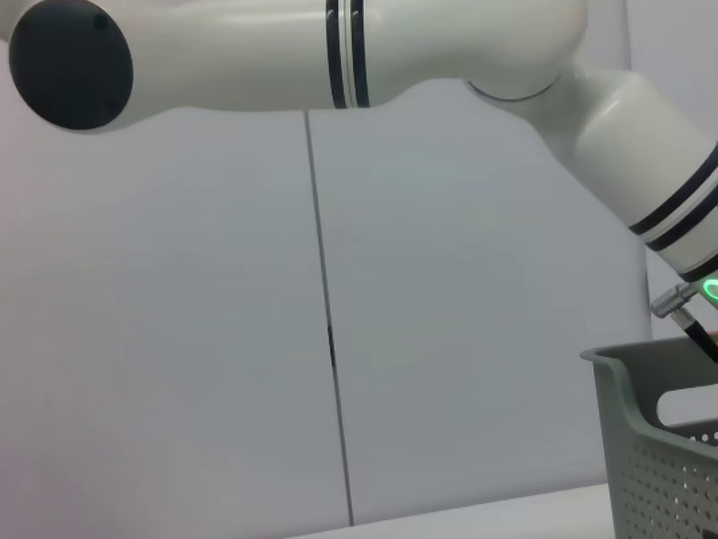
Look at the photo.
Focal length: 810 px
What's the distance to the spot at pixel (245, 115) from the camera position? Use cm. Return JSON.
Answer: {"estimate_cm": 87.0}
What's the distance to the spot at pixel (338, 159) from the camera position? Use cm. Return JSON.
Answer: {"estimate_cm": 88.5}
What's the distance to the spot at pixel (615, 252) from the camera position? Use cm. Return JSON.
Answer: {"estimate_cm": 93.2}
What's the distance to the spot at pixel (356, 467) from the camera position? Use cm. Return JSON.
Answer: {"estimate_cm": 88.1}
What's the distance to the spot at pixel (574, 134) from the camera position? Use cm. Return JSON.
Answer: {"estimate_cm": 46.1}
